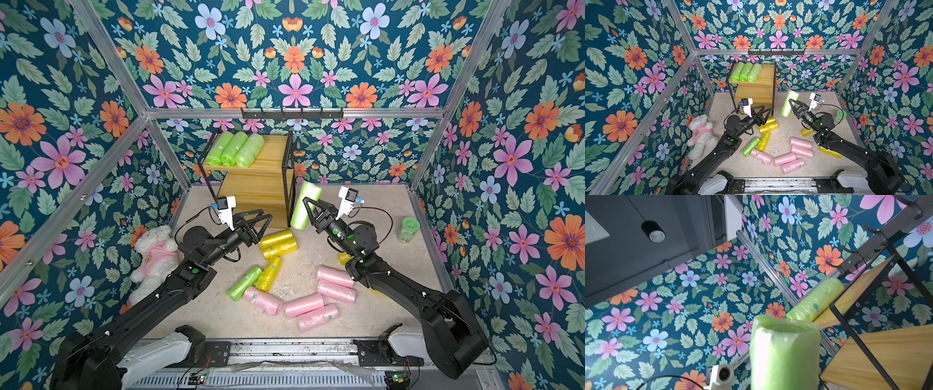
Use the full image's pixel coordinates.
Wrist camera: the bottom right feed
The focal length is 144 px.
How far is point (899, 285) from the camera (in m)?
0.442
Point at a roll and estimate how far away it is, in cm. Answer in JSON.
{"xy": [783, 373], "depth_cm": 6.5}
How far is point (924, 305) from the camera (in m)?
0.423
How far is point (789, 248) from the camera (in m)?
0.661
